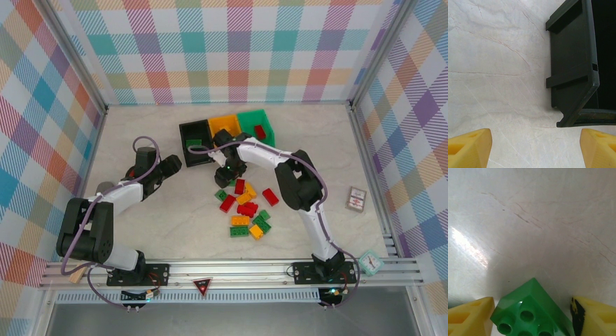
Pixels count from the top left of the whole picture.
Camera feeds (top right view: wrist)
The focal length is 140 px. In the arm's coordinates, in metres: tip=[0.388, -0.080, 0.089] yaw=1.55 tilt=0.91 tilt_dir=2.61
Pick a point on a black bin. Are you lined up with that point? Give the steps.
Black bin: at (572, 60)
Where the gripper would land, going straight down: (501, 133)
Gap right in the picture ≈ 0.061 m
Gap up in the picture ≈ 0.081 m
Picture right, in the arm's axes = (cos(yaw), sin(yaw)) = (cos(1.55), sin(1.55)) = (0.021, 1.000)
Picture up, in the arm's axes = (-sin(yaw), cos(yaw)) = (-1.000, 0.021)
Move = gap right × picture right + gap up × picture up = 0.061 × (0.021, 1.000) + 0.081 × (-1.000, 0.021) = (-0.080, 0.063) m
New position = tip + move = (0.388, -0.080) + (-0.080, 0.063) = (0.308, -0.017) m
Distance to move = √((-0.080)² + 0.063²) = 0.102 m
Lined up (within 0.02 m)? 0.102 ≥ 0.02, so no
